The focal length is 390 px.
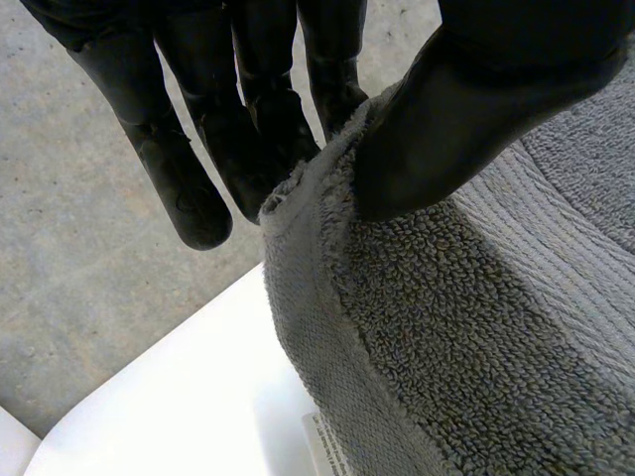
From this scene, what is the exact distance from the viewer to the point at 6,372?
44.1 centimetres

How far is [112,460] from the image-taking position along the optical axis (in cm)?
29.8

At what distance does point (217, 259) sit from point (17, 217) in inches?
8.78

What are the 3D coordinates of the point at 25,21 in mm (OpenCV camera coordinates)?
(-309, -232, 408)

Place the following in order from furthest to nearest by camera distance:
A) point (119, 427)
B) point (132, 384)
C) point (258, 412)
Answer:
point (132, 384) > point (119, 427) > point (258, 412)

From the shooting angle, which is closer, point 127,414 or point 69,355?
point 127,414

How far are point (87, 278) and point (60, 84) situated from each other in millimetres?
219

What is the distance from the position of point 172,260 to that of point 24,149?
197 mm

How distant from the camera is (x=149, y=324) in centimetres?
48.8

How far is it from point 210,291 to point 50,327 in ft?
0.610

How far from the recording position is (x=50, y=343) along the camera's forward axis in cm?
45.3

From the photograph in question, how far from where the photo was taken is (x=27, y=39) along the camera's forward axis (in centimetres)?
41.0

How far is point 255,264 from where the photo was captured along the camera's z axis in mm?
525

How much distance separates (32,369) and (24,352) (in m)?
0.022

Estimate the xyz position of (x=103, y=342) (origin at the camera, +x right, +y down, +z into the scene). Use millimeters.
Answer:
(-263, 124, 473)

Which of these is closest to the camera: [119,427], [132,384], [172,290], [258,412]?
[258,412]

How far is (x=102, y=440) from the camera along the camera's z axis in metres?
0.338

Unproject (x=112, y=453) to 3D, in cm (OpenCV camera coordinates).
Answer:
(-16.4, 16.9, 30.7)

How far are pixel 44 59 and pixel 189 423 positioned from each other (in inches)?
16.13

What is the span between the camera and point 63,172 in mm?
436

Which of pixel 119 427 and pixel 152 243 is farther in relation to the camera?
pixel 152 243

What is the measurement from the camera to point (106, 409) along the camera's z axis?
0.397 m
